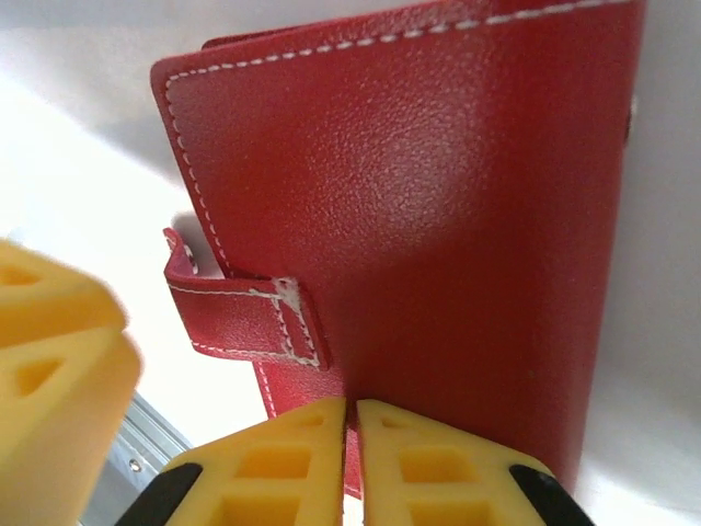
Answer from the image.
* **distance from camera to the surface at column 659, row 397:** 2.8 in
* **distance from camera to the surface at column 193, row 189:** 3.2 in
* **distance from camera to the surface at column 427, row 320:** 2.8 in
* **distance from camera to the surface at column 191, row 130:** 2.9 in
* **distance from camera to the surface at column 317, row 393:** 3.7 in
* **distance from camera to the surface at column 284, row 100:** 2.5 in
